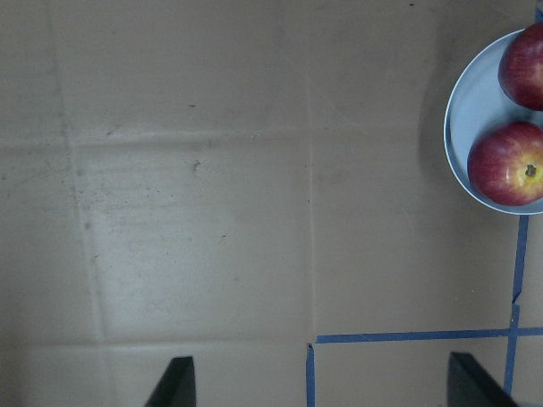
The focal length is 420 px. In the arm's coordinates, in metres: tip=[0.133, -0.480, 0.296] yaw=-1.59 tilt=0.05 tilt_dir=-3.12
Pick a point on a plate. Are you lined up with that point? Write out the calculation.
Plate: pixel (479, 106)
Spot straight below the gripper: (300, 227)
Gap right in the image: about 0.183 m
Gap up in the image: about 0.123 m
Image right, in the arm's axes = (cos(yaw), sin(yaw)) = (cos(-1.59), sin(-1.59)) = (-0.019, -1.000)
Image up, in the arm's axes = (-sin(yaw), cos(yaw)) = (1.000, -0.019)
Move = gap right * image right + gap up * image up = 0.183 * (-0.019, -1.000) + 0.123 * (1.000, -0.019) = (0.120, -0.185) m
Target = tip + move = (0.133, -0.480) + (0.120, -0.185) = (0.253, -0.665) m
Distance to move = sqrt(0.120^2 + (-0.185)^2) = 0.221 m
Lined up (within 0.02 m)? 0.221 >= 0.02, so no
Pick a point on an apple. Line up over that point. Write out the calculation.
Apple: pixel (515, 161)
Spot straight below the gripper: (300, 227)
Gap right in the image: about 0.191 m
Gap up in the image: about 0.069 m
Image right, in the arm's axes = (cos(yaw), sin(yaw)) = (cos(-1.59), sin(-1.59)) = (-0.019, -1.000)
Image up, in the arm's axes = (-sin(yaw), cos(yaw)) = (1.000, -0.019)
Move = gap right * image right + gap up * image up = 0.191 * (-0.019, -1.000) + 0.069 * (1.000, -0.019) = (0.065, -0.192) m
Target = tip + move = (0.133, -0.480) + (0.065, -0.192) = (0.198, -0.672) m
Distance to move = sqrt(0.065^2 + (-0.192)^2) = 0.203 m
Lined up to begin with (within 0.02 m)? 0.203 >= 0.02, so no
